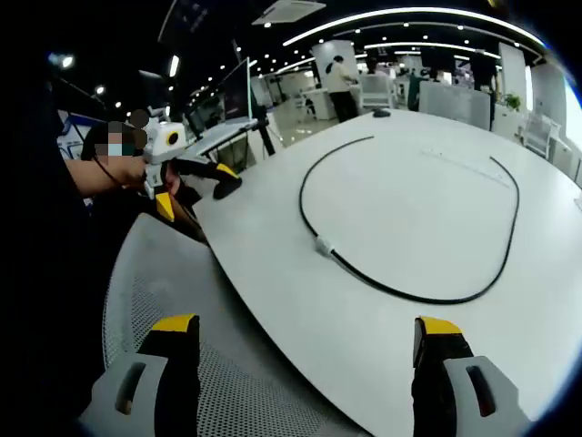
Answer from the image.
How much is the distance from the surface at [332, 97] to the surface at [264, 98]? No need to be exact. Write numbers in words. One hundred fifteen inches
Is it the surface at [432, 114] or the surface at [366, 150] that's closer to the camera? The surface at [366, 150]
closer to camera: the surface at [338, 188] or the surface at [325, 356]? The surface at [325, 356]
need distance the surface at [426, 103] to the surface at [366, 150]
No need to be exact. Write numbers in words. Thirty inches
What's the distance to the surface at [332, 97] from the camera position? No need to be exact. Write numbers in words. One hundred sixteen inches
